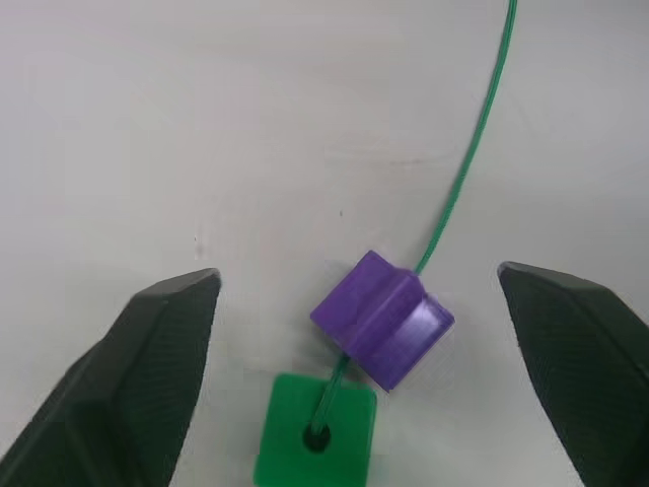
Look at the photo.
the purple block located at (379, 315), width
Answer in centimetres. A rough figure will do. Close to 3 cm.
